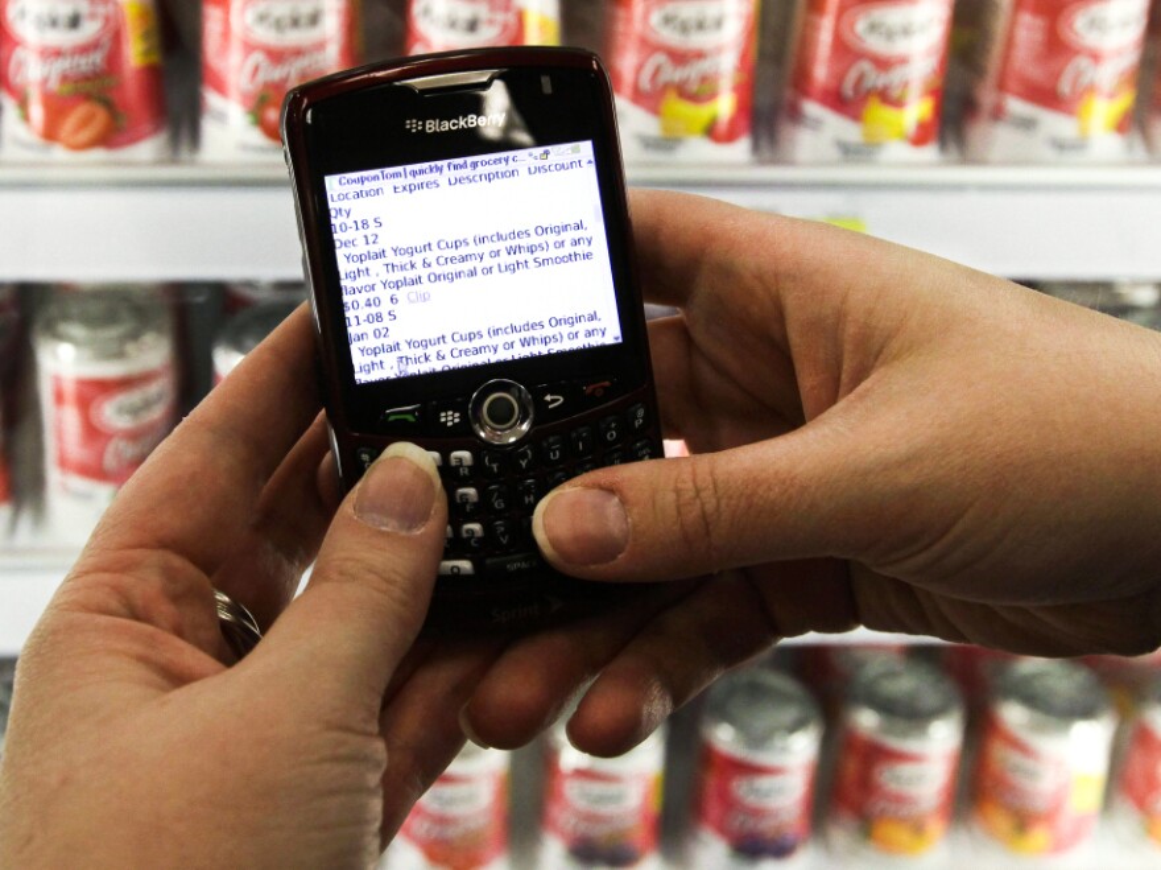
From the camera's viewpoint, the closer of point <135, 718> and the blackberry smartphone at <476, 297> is point <135, 718>.
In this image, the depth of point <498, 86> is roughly 0.37 metres.
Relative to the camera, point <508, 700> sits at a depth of 0.36 metres.
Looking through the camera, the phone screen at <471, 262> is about 0.37 metres away.
